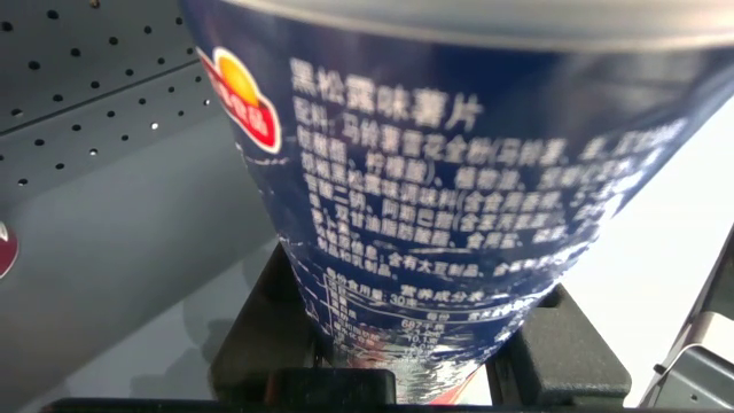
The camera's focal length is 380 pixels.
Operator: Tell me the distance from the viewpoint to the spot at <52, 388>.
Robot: 20.4 centimeters
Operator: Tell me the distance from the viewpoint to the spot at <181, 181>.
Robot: 29.7 centimeters
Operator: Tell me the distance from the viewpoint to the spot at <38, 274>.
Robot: 23.8 centimeters
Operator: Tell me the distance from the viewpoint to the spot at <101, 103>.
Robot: 27.8 centimeters
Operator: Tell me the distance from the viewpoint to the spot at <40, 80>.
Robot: 24.6 centimeters
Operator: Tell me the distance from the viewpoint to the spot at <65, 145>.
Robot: 27.3 centimeters
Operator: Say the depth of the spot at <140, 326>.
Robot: 22.9 centimeters
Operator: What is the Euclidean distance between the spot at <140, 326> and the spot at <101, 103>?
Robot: 16.9 centimeters
